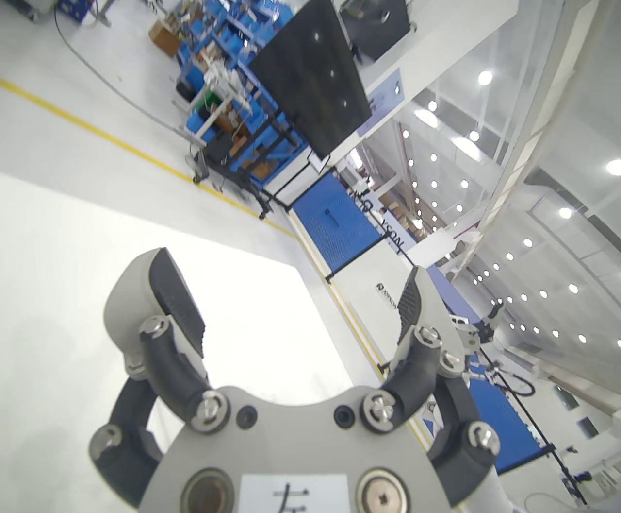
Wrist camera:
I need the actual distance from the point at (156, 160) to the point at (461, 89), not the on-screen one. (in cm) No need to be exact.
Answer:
About 716 centimeters.
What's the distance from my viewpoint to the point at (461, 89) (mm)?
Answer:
About 5443 millimeters.
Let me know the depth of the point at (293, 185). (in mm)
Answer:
About 3751 millimeters.
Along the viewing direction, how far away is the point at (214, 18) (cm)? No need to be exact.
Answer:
About 385 centimeters.
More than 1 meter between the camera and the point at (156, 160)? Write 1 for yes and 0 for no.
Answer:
1
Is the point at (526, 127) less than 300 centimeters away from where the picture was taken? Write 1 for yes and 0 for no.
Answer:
0
